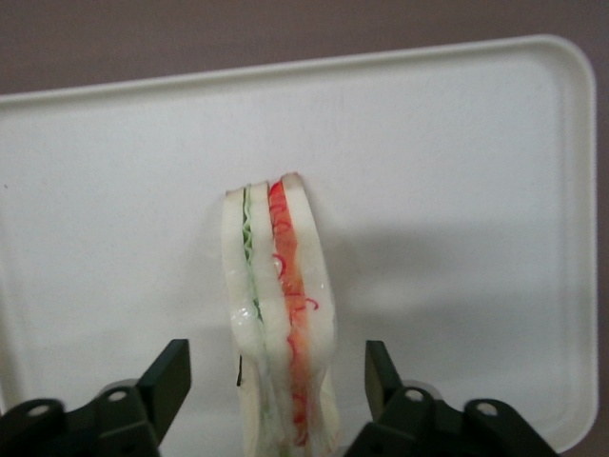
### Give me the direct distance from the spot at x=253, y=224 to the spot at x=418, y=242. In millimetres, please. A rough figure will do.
105 mm

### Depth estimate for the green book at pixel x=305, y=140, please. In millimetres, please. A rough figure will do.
No green book in view

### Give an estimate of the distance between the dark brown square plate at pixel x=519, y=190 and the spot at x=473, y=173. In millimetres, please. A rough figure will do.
No dark brown square plate in view

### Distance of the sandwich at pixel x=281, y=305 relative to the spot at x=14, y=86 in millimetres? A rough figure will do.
204 mm

